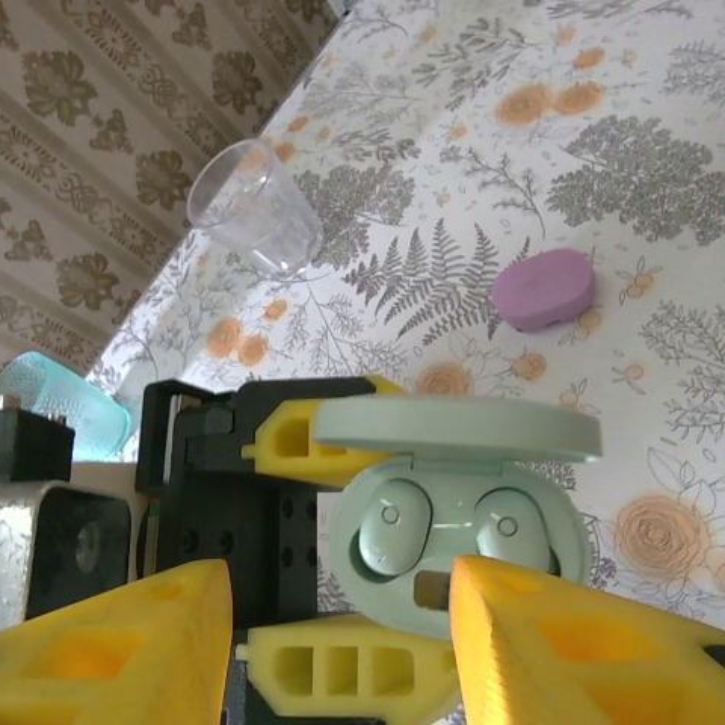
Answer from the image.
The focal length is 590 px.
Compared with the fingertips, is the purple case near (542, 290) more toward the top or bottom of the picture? top
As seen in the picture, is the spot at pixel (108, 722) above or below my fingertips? below
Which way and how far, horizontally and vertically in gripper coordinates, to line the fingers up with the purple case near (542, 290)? right 124 millimeters and down 37 millimeters
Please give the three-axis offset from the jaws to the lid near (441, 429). right 18 millimeters, up 16 millimeters and forward 21 millimeters
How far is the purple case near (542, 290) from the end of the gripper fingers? approximately 293 millimeters
